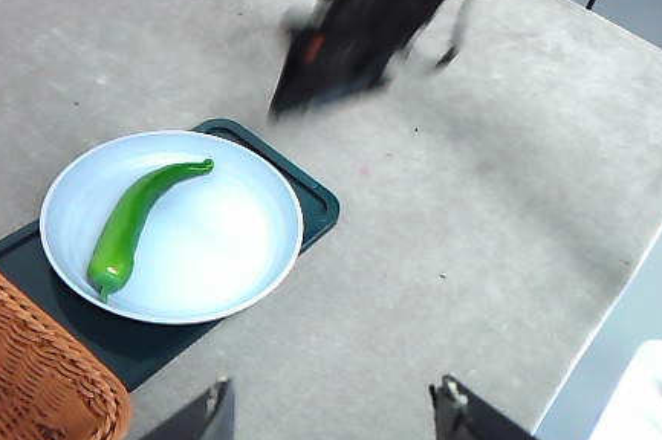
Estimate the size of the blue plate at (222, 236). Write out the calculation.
Physical size ≈ 20.5 cm
Opposite edges: (40, 227), (301, 227)
Size in pixels = 301 - 40 = 261 px
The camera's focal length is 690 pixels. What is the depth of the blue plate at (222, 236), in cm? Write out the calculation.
Depth = focal length * physical size / size in pixels = 690 * 20.5 / 261 = 54.2 cm
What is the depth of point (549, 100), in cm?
79.3
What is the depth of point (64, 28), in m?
0.720
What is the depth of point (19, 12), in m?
0.721
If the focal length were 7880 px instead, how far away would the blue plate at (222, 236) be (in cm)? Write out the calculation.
Depth = focal length * physical size / size in pixels = 7880 * 20.5 / 261 = 618.9 cm
